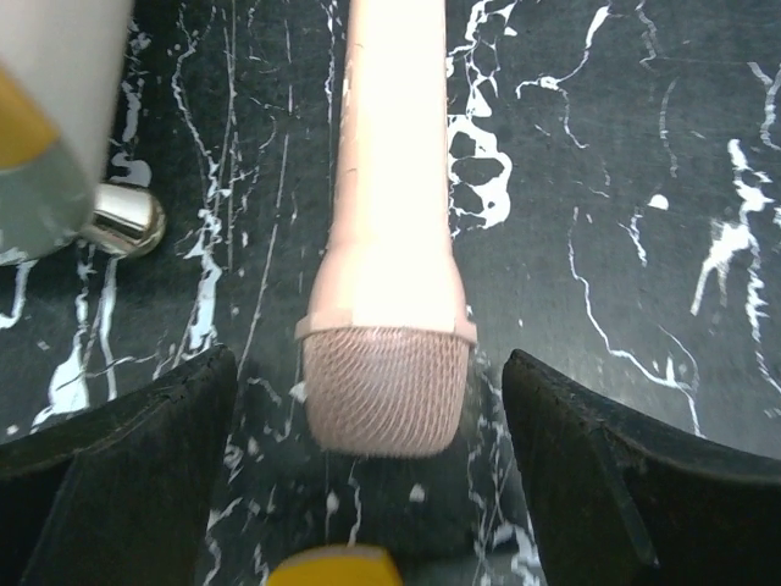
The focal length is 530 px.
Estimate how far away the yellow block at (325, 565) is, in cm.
14.9
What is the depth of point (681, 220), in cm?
17.6
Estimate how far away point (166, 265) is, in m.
0.185
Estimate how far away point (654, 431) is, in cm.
8.9
